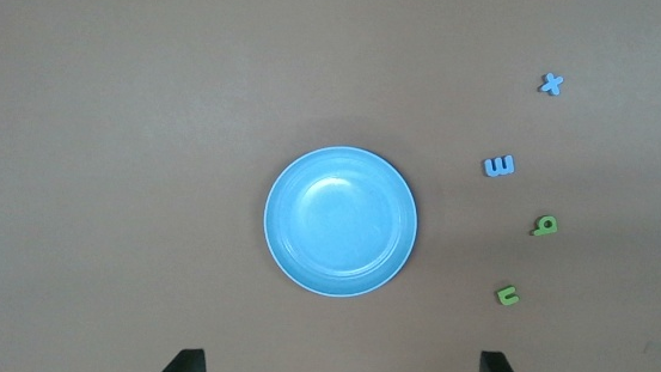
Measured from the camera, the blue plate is 62.3 cm away.
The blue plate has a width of 19.8 cm.
